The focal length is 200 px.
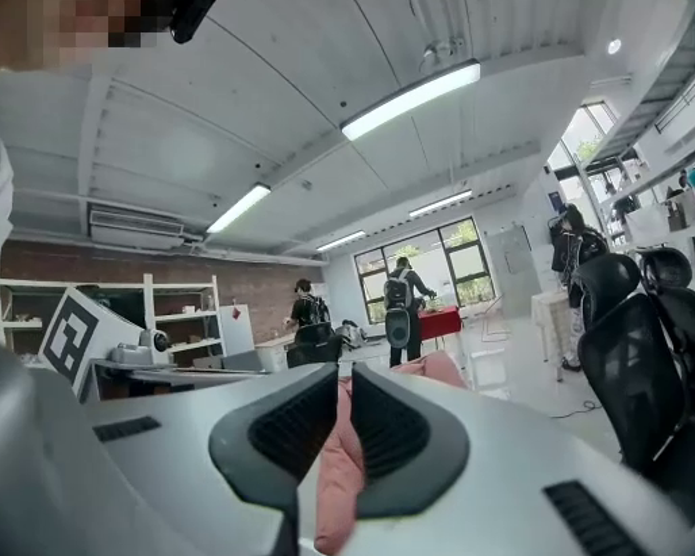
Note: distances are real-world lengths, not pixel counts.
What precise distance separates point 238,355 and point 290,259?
3.354m

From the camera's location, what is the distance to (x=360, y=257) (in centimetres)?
558.8

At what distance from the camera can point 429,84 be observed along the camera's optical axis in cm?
104.4

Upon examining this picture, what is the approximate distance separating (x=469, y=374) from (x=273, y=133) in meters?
3.510

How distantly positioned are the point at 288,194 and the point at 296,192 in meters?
0.126

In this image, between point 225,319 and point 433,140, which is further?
point 225,319

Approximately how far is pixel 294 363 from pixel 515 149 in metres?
4.248

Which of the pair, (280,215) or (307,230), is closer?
(280,215)

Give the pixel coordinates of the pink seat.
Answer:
(344, 463)

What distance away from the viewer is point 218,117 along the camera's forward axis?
50.81 inches

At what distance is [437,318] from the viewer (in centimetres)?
258.8

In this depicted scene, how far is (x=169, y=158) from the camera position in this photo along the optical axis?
1501 mm

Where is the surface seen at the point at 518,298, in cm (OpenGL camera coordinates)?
(375.4, -49.9, -372.1)

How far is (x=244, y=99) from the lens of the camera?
121.4 cm

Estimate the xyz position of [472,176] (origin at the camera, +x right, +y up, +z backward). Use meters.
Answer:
(2.077, 1.650, -2.822)

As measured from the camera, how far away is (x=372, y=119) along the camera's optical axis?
1338mm

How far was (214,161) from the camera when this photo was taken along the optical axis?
1.778 metres
